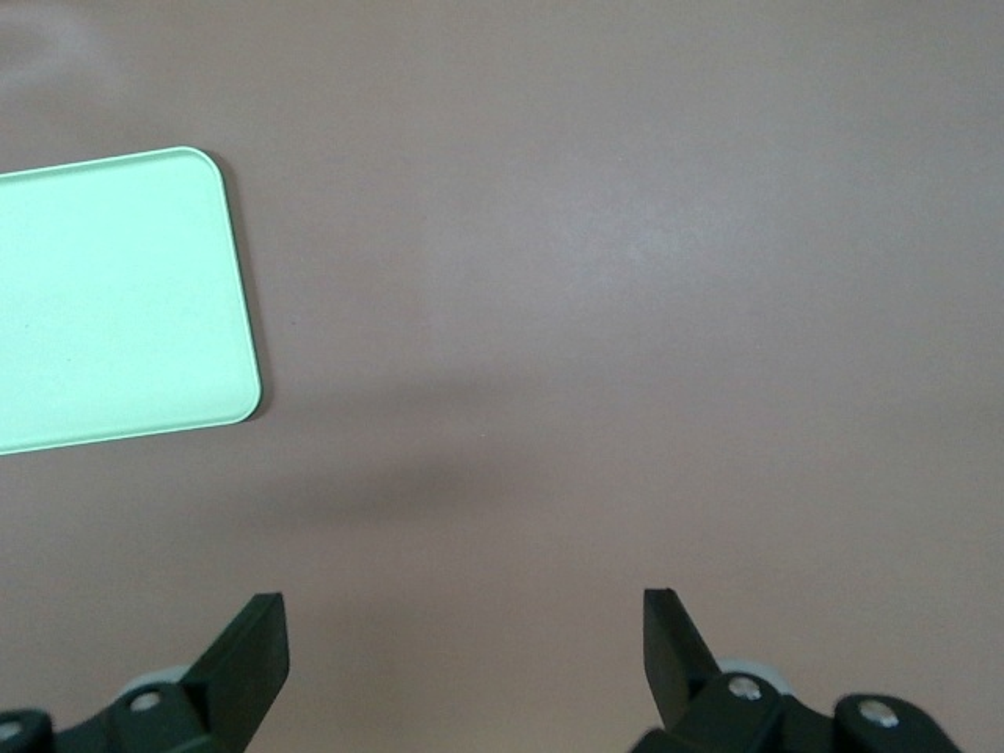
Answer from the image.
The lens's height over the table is 23.1 in.
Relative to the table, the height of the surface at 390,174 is 0.0 in.
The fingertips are 17.0 in off the table.
